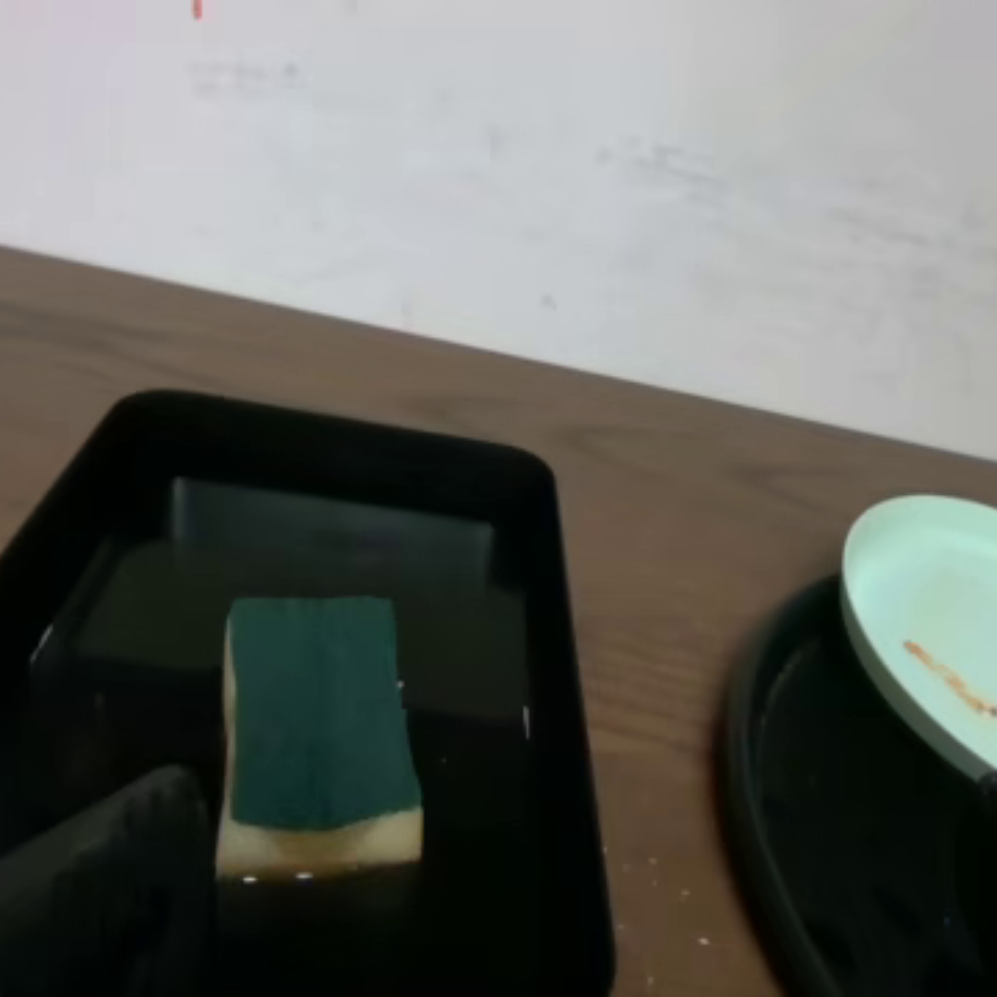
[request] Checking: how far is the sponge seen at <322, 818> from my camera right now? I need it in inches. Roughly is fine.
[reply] 10in.
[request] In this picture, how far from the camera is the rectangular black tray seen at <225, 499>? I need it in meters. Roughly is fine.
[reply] 0.40m.
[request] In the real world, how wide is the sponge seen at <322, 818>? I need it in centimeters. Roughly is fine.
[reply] 5cm.
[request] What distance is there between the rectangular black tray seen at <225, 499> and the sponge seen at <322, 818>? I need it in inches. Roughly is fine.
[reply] 8in.
